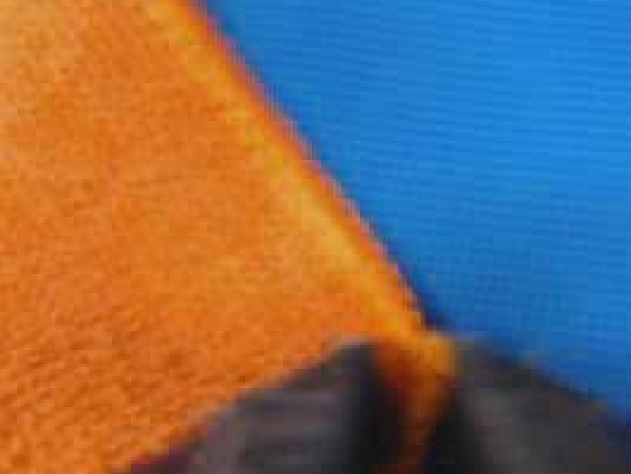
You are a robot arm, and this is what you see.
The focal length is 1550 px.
1. depth of the point at column 453, row 46
Options: 10.0 cm | 17.6 cm | 5.6 cm | 3.2 cm
17.6 cm
2. Need depth of the point at column 625, row 34 from the camera.
Options: 17.5 cm | 2.2 cm | 4.4 cm | 8.8 cm
17.5 cm
3. How far apart, point to point, are the point at column 625, row 248 and the point at column 401, row 32?
Options: 2.1 cm | 3.6 cm
3.6 cm
4. nearer the camera? the point at column 291, row 77 or the point at column 496, row 446
Options: the point at column 291, row 77 | the point at column 496, row 446
the point at column 496, row 446
5. Estimate depth: the point at column 625, row 248.
Options: 16.7 cm | 11.6 cm | 24.0 cm | 8.1 cm
16.7 cm
6. How far off is the point at column 555, row 313 from whoever took this picture?
Options: 9.2 cm | 16.5 cm | 2.9 cm | 5.2 cm
16.5 cm
7. What's the distance from my viewpoint to the point at column 401, row 32?
Options: 17.8 cm | 33.7 cm | 64.2 cm | 122.0 cm
17.8 cm
